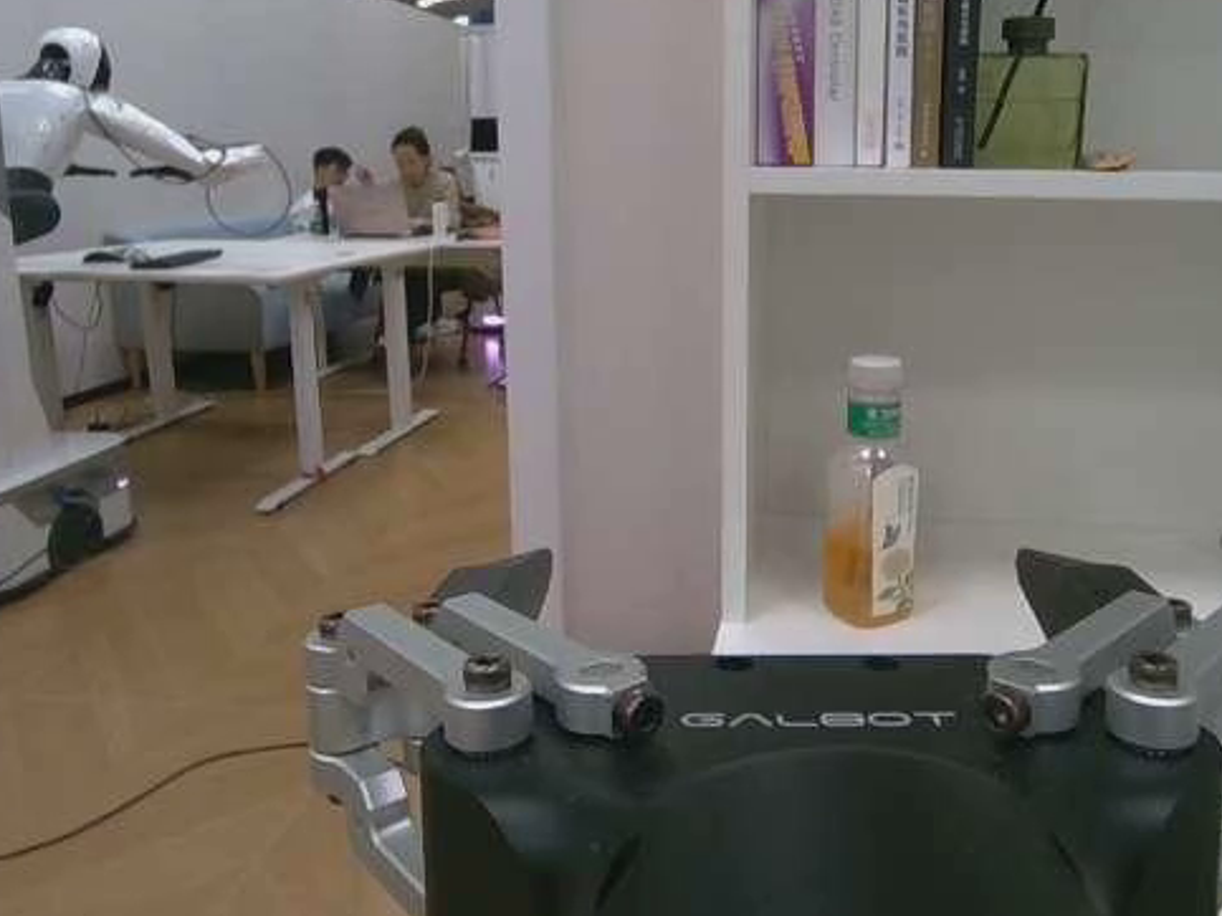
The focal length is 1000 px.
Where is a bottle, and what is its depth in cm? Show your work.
Pixel: (869, 547)
Edges: (865, 626), (878, 358)
Size in pixels = √((878 − 865)² + (626 − 358)²) = 268 px
True size ≈ 20.4 cm
Depth = focal length × true size / size in pixels = 1000 × 20.4 / 268 = 76.1 cm
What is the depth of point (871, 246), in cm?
93.7
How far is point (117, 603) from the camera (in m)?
2.429
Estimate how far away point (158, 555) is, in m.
2.715
